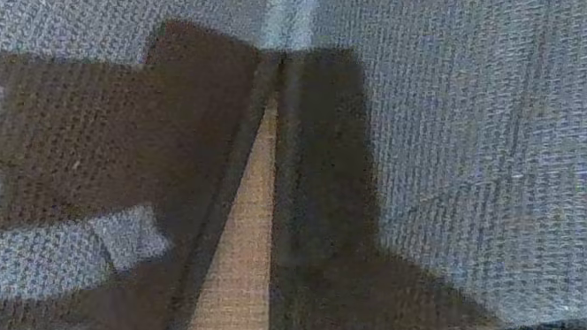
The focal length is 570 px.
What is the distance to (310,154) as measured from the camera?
0.14 meters

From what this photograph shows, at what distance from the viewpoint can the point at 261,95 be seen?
0.14 meters

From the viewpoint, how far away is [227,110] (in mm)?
136

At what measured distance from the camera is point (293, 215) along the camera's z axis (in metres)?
0.14
